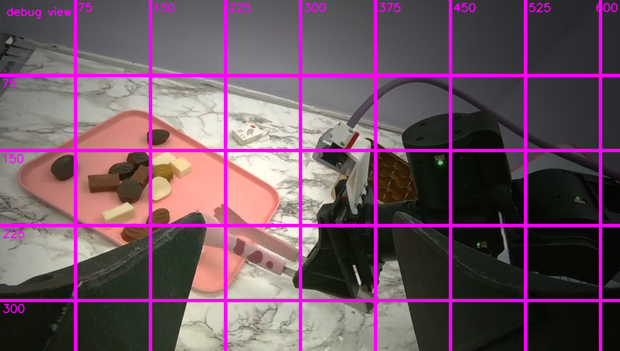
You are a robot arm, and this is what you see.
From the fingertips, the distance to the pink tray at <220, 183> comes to 40.6 centimetres.
